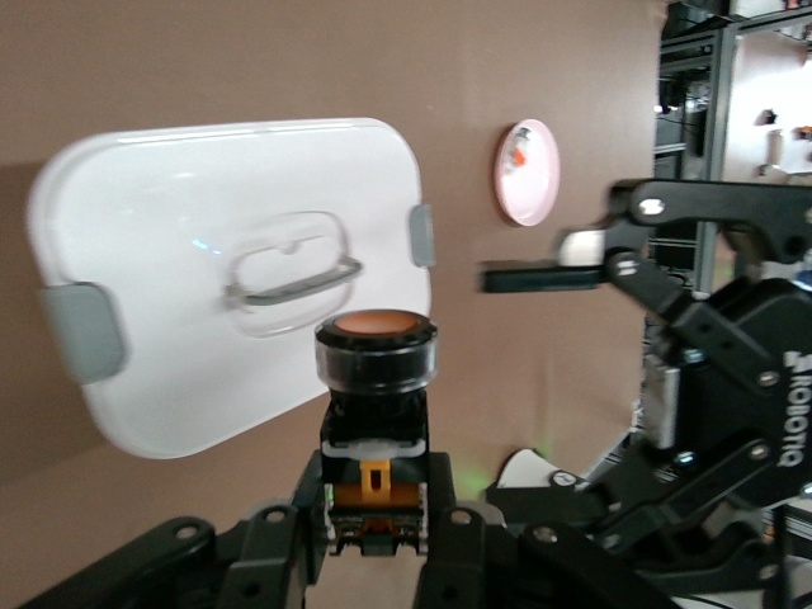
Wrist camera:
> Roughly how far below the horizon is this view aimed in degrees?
Approx. 45°
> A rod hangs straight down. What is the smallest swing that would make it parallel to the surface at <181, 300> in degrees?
Approx. 90°
